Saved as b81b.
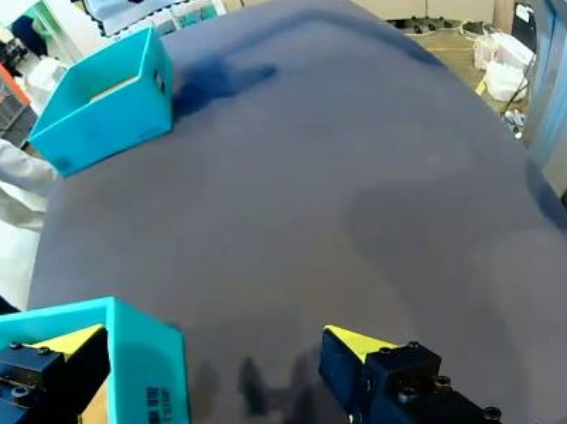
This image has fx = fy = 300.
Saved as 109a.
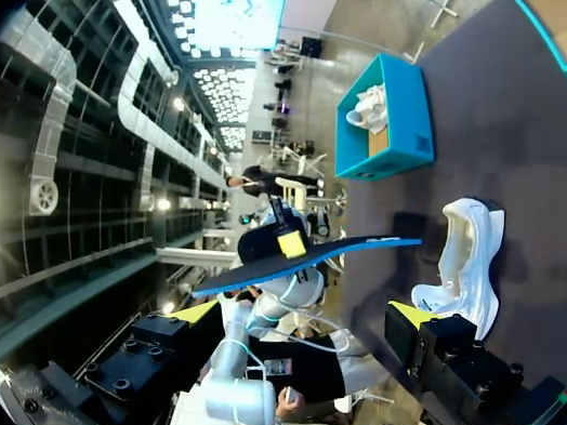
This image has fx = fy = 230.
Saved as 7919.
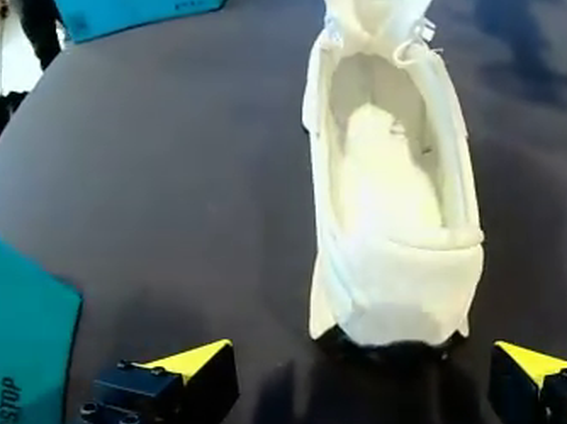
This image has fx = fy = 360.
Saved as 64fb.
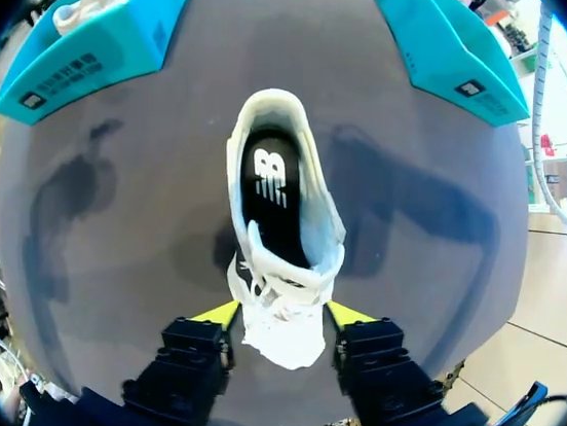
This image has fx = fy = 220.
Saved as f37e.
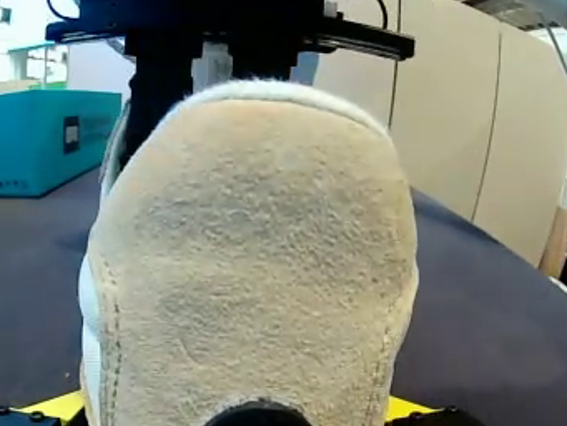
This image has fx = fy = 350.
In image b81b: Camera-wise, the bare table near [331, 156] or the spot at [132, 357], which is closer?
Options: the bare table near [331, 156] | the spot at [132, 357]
the spot at [132, 357]

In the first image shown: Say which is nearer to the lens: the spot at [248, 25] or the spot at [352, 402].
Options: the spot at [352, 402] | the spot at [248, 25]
the spot at [352, 402]

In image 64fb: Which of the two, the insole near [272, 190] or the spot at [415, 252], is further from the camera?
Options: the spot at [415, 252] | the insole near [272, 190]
the spot at [415, 252]

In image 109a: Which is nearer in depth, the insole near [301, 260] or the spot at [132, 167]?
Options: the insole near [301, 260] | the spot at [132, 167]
the insole near [301, 260]

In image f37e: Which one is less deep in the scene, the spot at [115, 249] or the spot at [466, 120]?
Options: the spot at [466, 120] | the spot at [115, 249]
the spot at [115, 249]

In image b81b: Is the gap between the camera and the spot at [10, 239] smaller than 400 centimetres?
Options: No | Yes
Yes

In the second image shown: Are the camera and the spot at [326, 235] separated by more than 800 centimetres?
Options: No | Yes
No

